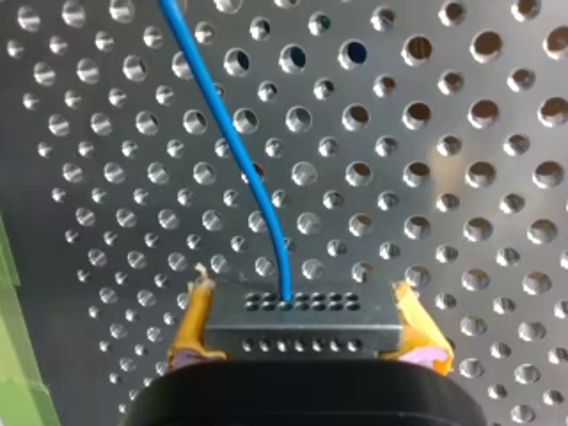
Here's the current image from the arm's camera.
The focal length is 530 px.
**Compare the depth of the spot at (57, 96) and the spot at (361, 43). Which is farther?**
the spot at (57, 96)

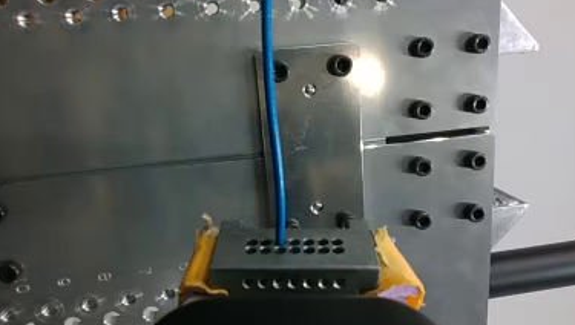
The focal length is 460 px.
**Compare the depth of the spot at (131, 152) and the spot at (476, 279). Which is farther?**
the spot at (476, 279)

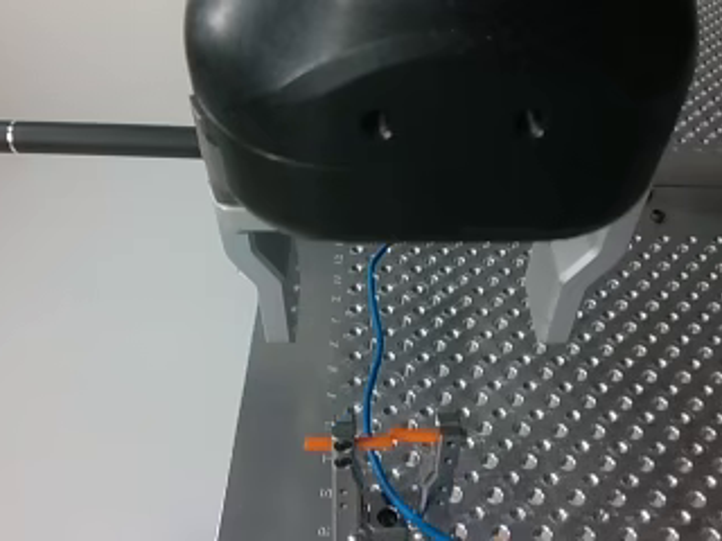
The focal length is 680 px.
**Compare the depth of the spot at (671, 424) and the spot at (630, 314). Which is farther?**
the spot at (630, 314)

